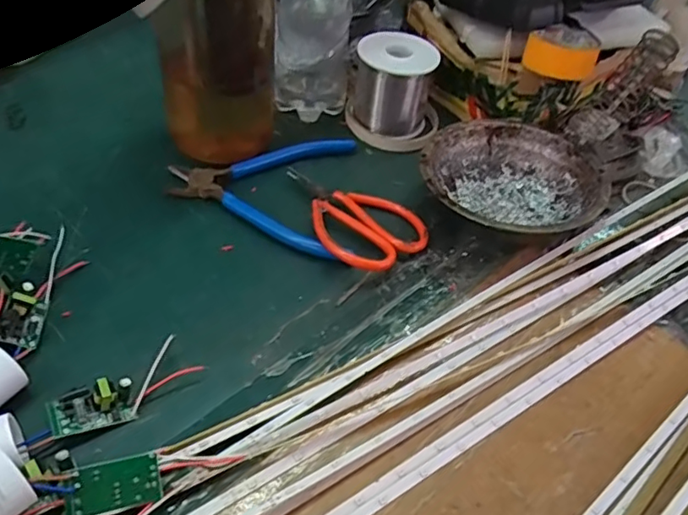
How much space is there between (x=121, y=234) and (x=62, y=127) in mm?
148

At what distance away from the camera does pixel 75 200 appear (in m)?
0.399

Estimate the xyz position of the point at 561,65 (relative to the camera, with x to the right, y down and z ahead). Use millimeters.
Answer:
(170, -150, 451)

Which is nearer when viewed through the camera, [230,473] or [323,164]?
[230,473]

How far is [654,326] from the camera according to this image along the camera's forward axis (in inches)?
14.33

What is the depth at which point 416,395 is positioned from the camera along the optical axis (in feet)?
1.020

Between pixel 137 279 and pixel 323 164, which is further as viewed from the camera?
pixel 323 164

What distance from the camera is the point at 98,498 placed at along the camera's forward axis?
24.6cm

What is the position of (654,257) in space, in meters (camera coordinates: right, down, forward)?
(0.227, 0.000, 0.421)

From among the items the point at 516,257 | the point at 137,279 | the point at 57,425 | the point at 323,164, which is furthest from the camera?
the point at 323,164

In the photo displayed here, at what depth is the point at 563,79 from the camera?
46.0cm

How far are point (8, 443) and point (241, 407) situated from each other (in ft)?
0.347

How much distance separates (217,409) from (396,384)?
96 mm

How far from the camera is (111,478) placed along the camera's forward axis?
0.818ft

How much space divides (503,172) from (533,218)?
51mm

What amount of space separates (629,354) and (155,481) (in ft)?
0.907

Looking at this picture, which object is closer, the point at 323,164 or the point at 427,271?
the point at 427,271

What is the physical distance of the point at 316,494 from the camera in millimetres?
268

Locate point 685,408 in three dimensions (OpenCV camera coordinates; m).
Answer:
(0.189, 0.083, 0.319)

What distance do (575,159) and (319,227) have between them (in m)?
0.202

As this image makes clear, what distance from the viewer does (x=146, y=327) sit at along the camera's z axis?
0.331m

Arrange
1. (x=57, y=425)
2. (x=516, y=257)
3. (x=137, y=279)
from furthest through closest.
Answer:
(x=516, y=257) → (x=137, y=279) → (x=57, y=425)

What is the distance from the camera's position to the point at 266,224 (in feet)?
1.272
